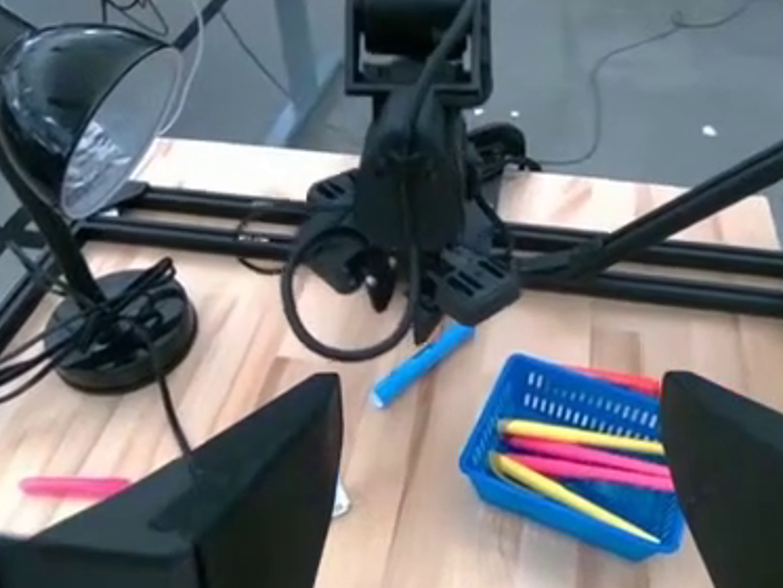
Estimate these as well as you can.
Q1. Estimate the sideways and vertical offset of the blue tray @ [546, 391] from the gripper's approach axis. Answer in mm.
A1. Move 68 mm right and 205 mm down.

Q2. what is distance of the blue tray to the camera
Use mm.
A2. The camera is 540 mm from the blue tray.

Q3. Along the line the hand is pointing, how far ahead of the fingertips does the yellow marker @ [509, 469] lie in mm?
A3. The yellow marker @ [509, 469]: 335 mm.

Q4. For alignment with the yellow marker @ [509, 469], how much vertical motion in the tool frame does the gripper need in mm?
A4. 244 mm down in the wrist view.

